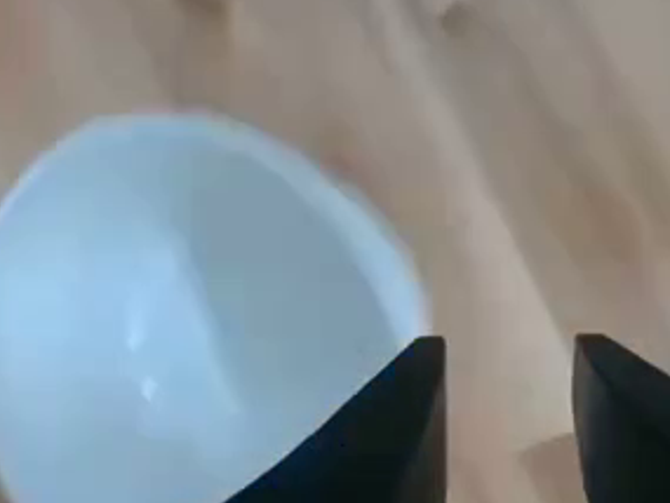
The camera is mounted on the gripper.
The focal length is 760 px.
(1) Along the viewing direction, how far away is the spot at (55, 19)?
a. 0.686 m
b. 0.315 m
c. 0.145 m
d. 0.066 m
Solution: b. 0.315 m
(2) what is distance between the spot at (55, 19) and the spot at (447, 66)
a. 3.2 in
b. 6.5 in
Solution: b. 6.5 in
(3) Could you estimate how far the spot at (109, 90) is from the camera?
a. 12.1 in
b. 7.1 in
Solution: a. 12.1 in
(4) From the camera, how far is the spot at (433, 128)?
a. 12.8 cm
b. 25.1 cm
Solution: b. 25.1 cm
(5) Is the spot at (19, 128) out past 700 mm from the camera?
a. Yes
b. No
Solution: b. No
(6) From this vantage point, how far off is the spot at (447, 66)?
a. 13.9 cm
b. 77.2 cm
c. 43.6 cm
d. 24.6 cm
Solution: d. 24.6 cm
